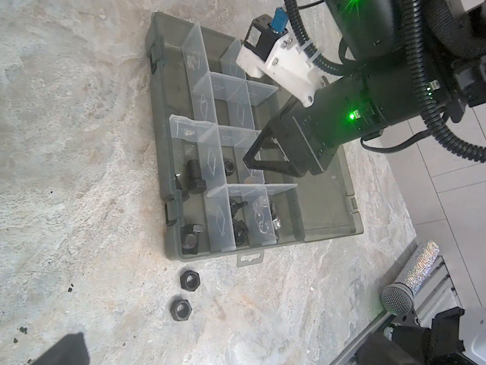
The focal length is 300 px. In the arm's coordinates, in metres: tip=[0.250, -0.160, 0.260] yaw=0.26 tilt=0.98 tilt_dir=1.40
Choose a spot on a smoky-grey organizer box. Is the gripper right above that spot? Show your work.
Smoky-grey organizer box: at (211, 107)
Going straight down, the gripper lands at: (83, 324)
Offset right in the picture ≈ 0.107 m
Offset up in the picture ≈ 0.243 m
Picture right, in the arm's axes = (cos(yaw), sin(yaw)) = (cos(0.26), sin(0.26)) = (0.966, 0.257)
Picture up, in the arm's axes = (-sin(yaw), cos(yaw)) = (-0.257, 0.966)
Move = offset right · picture right + offset up · picture up = 0.107 · (0.966, 0.257) + 0.243 · (-0.257, 0.966) = (0.041, 0.262) m
Goal = tip + move = (0.250, -0.160) + (0.041, 0.262) = (0.291, 0.102) m
Length of the move = √(0.041² + 0.262²) = 0.265 m
Lined up (within 0.02 m)? 0.265 ≥ 0.02, so no
